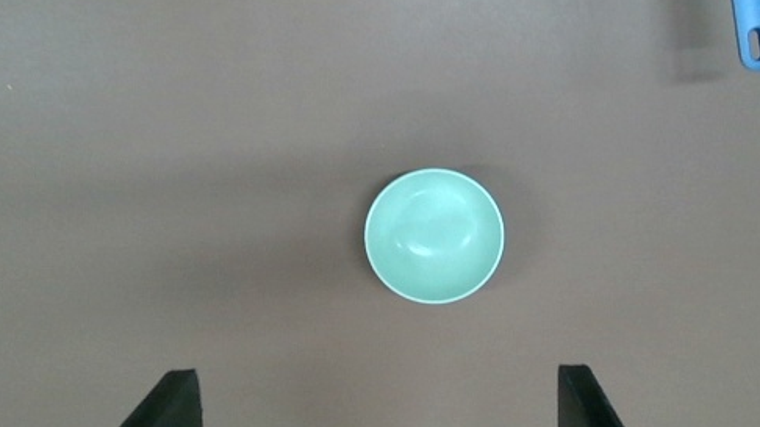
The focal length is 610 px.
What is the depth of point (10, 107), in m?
0.614
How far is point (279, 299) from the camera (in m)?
0.647
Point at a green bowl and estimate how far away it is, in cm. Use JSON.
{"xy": [435, 224], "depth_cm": 62.9}
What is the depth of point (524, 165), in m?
0.624
